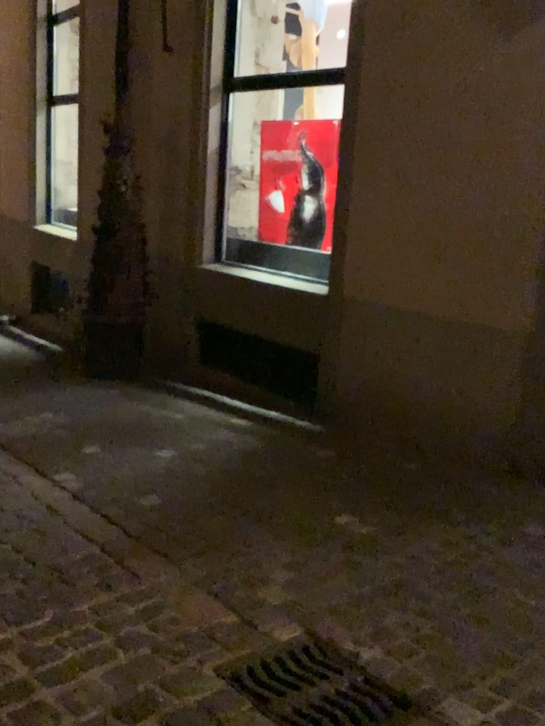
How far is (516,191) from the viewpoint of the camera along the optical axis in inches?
166

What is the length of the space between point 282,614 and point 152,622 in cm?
45

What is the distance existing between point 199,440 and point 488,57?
259 centimetres

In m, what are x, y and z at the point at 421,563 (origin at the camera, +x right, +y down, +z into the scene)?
(0.58, 0.78, 3.35)

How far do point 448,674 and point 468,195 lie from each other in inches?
103

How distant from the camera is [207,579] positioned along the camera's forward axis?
3209 millimetres

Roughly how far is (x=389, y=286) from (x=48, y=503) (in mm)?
2276

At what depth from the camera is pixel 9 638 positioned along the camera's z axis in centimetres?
270

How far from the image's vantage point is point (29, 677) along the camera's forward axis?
98.3 inches

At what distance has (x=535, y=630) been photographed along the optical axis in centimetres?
288

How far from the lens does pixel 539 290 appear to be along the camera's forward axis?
13.7 ft

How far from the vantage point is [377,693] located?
2.55 meters

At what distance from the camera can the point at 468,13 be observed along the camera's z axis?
14.1 feet

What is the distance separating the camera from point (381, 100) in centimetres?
484

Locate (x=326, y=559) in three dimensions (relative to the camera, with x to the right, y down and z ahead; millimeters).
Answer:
(210, 773, 3381)

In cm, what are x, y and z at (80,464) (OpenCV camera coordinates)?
(-102, 54, 447)
